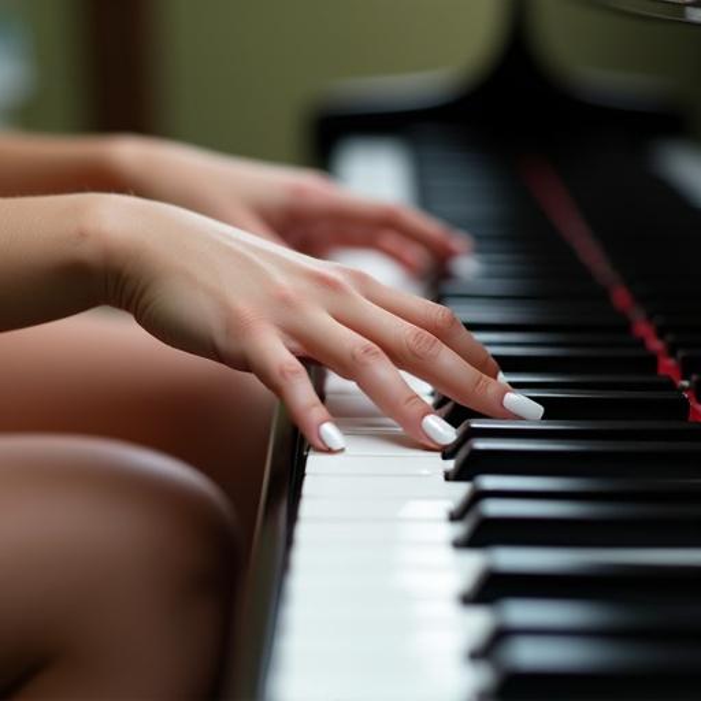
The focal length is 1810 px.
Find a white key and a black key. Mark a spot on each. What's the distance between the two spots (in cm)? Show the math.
White key: at (382, 488), depth ~ 61.0 cm
Black key: at (592, 404), depth ~ 66.1 cm
Gap across the image ~ 8.2 cm
Depth gap = 66.1 - 61.0 = 5.1 cm
Total distance = sqrt(gap across the image**2 + depth gap**2) = sqrt(8.2**2 + 5.1**2) = 9.7 cm
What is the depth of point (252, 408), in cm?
82.8
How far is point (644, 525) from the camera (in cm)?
57.2
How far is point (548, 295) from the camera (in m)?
0.81
